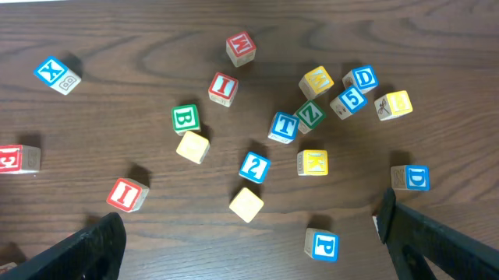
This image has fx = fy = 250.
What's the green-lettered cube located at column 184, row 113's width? 32 millimeters.
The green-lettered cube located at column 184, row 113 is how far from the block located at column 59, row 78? 158 millimeters.
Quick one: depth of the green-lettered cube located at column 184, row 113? 310 millimeters.
